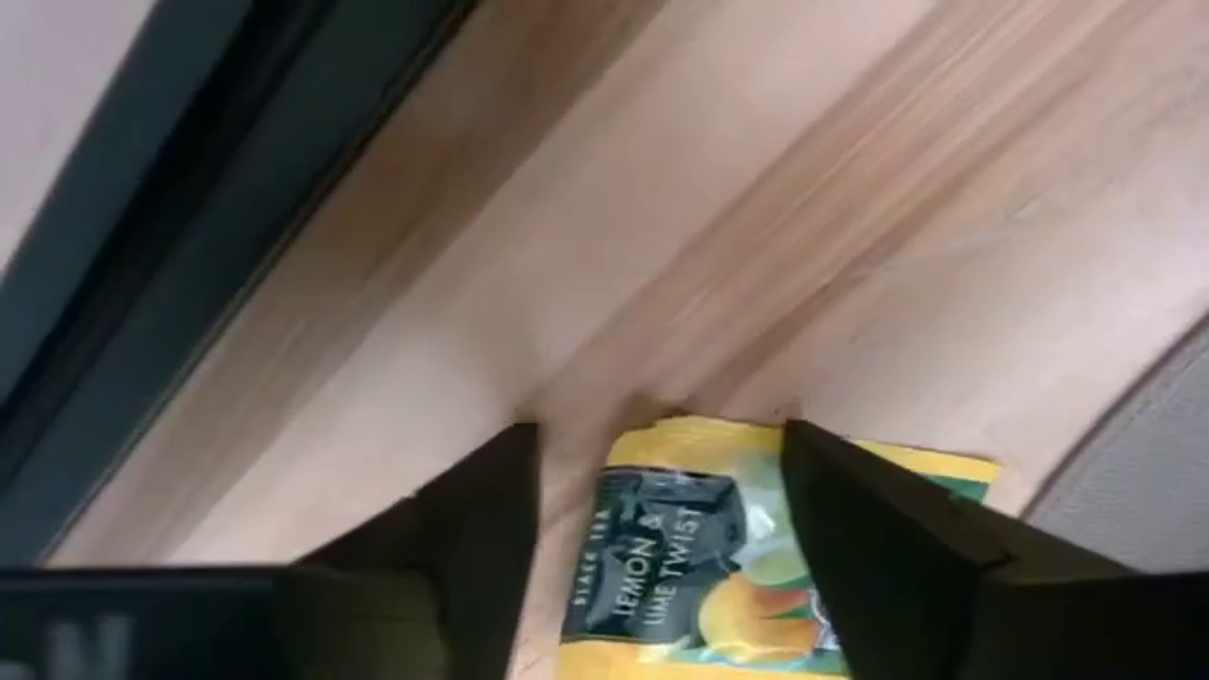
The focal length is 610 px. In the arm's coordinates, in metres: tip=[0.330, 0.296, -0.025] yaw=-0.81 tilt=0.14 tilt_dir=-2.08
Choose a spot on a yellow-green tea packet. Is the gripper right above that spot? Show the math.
Yellow-green tea packet: at (703, 565)
Spot straight below the gripper: (666, 452)
Error right in the image: about 0.004 m
Error up in the image: about -0.008 m
Image right, in the arm's axes = (cos(yaw), sin(yaw)) = (cos(-0.81), sin(-0.81)) = (0.689, -0.724)
Image up, in the arm's axes = (-sin(yaw), cos(yaw)) = (0.724, 0.689)
Move = error right * image right + error up * image up = 0.004 * (0.689, -0.724) + (-0.008) * (0.724, 0.689) = (-0.003, -0.008) m
Goal = tip + move = (0.330, 0.296) + (-0.003, -0.008) = (0.327, 0.288) m
Distance to move = sqrt((-0.003)^2 + (-0.008)^2) = 0.009 m
Lined up (within 0.02 m)? 0.009 < 0.02, so yes
